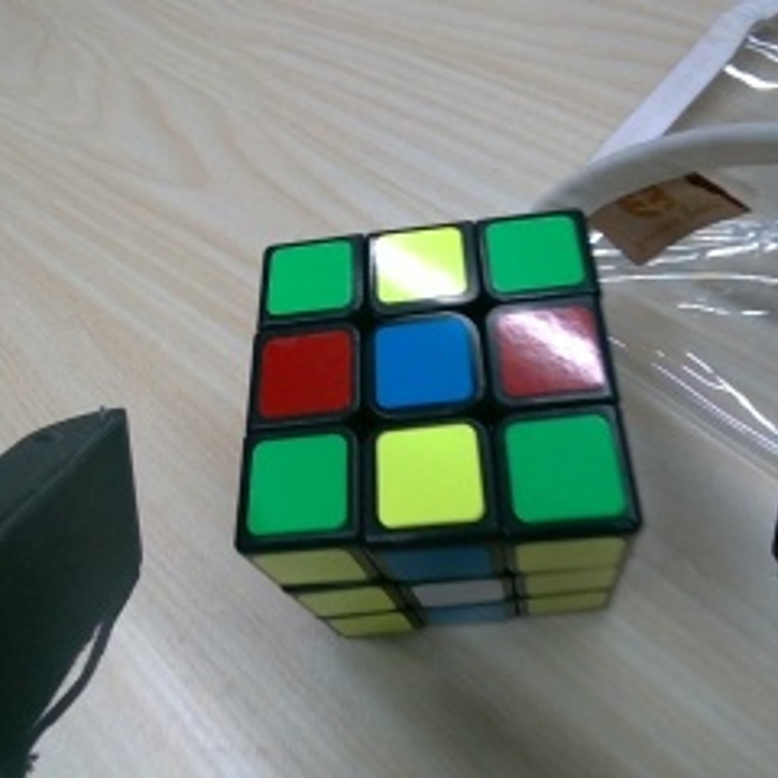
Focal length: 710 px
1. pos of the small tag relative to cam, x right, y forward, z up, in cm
(5.9, 14.8, 3.8)
